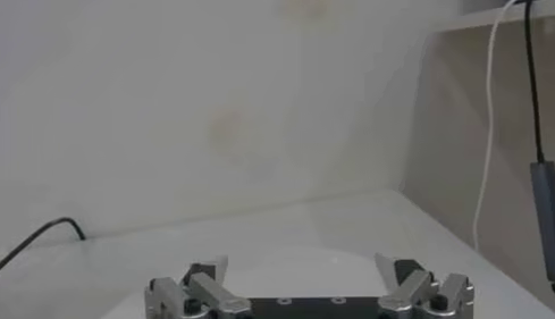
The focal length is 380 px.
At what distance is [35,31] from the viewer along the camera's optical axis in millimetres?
504

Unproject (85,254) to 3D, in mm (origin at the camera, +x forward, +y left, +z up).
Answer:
(530, 270, -135)

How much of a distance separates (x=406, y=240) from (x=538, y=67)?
37.4cm

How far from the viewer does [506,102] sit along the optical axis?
606 mm

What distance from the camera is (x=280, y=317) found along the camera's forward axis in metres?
0.152

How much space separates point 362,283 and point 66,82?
46.4cm

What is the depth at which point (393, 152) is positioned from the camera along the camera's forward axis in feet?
2.027

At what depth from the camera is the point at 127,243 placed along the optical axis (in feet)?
1.798

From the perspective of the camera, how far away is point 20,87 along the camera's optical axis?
52.0 cm

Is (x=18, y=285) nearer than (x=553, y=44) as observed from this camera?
Yes

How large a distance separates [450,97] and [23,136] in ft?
2.112

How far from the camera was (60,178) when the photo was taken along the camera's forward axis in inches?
21.80

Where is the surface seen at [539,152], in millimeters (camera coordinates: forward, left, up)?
(366, -261, 7)

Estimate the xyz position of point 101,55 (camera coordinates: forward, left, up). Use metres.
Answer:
(0.520, 0.238, 0.141)

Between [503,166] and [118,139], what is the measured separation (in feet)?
2.053

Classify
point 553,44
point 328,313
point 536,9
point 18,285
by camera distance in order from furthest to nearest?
point 553,44 → point 18,285 → point 536,9 → point 328,313

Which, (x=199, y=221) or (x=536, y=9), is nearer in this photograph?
(x=536, y=9)

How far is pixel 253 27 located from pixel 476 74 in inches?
14.20

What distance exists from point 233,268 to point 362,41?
37.4 centimetres

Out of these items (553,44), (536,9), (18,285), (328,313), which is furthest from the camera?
(553,44)

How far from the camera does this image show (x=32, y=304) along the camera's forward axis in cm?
42.7

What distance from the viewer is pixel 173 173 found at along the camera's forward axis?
574 millimetres

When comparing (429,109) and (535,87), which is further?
(429,109)
